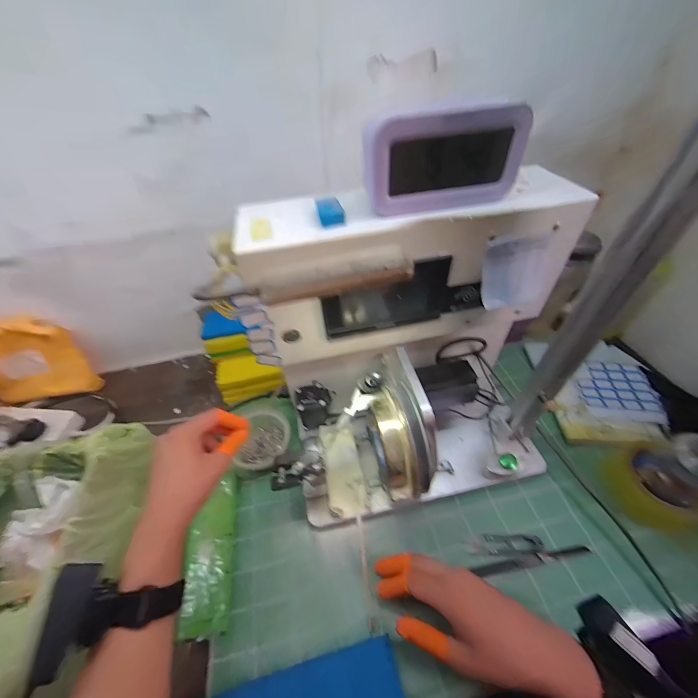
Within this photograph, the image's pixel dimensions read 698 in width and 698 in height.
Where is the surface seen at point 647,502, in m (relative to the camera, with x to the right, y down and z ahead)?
(0.393, 0.202, 0.400)

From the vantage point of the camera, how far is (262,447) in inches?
18.93

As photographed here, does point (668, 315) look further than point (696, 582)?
Yes

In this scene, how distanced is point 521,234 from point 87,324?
0.696 m

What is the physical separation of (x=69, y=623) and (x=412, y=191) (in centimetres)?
45.5

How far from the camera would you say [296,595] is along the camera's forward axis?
0.370m

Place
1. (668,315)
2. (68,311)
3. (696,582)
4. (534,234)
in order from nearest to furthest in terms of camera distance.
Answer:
(534,234), (696,582), (668,315), (68,311)

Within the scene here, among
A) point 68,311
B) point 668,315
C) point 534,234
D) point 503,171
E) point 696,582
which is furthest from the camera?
point 68,311

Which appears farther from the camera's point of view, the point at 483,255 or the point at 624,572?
the point at 624,572

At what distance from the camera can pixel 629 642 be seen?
0.894ft

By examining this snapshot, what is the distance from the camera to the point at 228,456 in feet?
1.162

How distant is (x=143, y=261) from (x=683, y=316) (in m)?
0.791

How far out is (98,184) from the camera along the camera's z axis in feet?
1.450

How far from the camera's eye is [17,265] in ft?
1.585

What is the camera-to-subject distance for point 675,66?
0.754 feet

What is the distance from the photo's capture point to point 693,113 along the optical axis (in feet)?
0.648

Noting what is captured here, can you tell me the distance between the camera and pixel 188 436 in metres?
0.329

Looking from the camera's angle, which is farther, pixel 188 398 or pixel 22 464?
pixel 188 398

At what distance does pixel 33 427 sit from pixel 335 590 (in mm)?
541

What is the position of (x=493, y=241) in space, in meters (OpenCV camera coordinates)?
(0.146, -0.109, 0.308)

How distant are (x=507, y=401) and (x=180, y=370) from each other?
2.080 ft

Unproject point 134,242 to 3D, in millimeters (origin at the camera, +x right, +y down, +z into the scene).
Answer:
(-346, -172, 491)

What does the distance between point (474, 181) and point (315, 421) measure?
0.356 m
